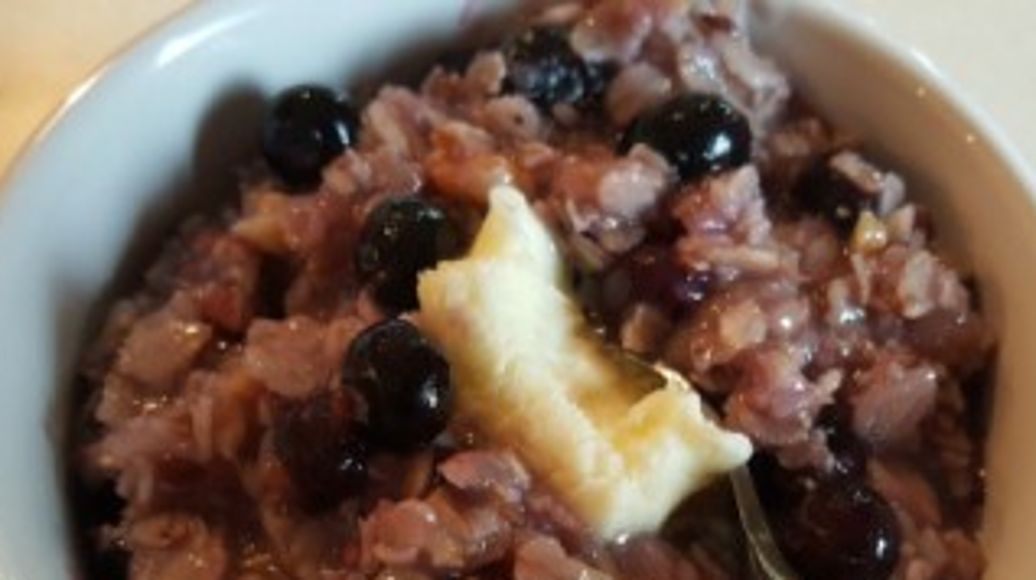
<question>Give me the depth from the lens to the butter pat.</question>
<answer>about 226 millimeters</answer>
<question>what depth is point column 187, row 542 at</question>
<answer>about 224 millimeters</answer>
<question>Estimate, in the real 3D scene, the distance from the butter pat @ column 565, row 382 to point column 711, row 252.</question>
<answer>about 20 millimeters</answer>
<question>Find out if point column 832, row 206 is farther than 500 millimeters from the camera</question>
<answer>no</answer>
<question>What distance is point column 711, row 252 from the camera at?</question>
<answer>about 230 millimeters</answer>
